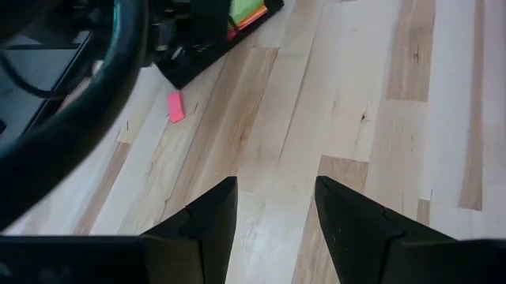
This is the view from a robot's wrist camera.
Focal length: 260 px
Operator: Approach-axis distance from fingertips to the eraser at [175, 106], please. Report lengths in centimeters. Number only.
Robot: 26.5
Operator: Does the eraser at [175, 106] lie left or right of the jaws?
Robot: left
